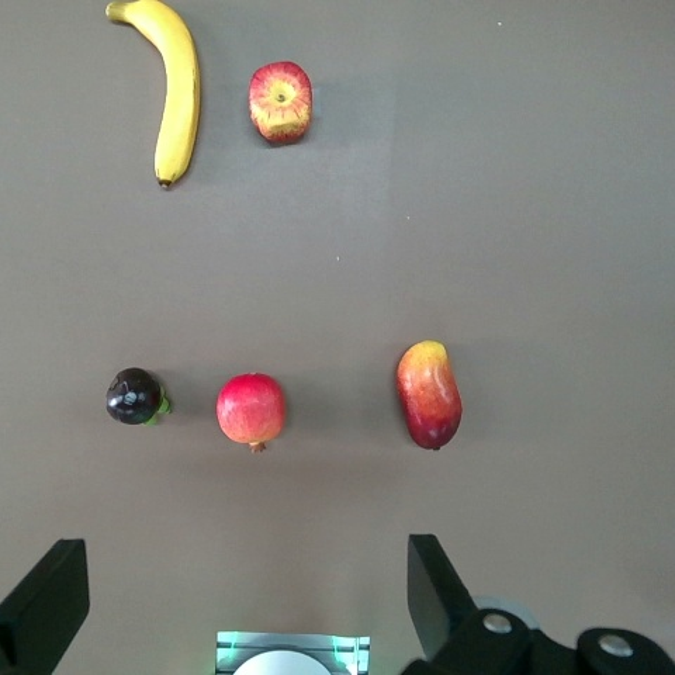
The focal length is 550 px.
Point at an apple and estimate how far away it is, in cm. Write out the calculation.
Pixel: (279, 85)
Edge pixels: (249, 101), (311, 101)
Apparent span = 311 - 249 = 62 px
Physical span ~ 6.1 cm
Depth = focal length * physical span / apparent span = 550 * 6.1 / 62 = 54.1 cm
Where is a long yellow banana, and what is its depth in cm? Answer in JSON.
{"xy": [158, 21], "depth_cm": 54.5}
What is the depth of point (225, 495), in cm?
66.2
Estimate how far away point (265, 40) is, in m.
0.58
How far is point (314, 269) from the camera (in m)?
0.61
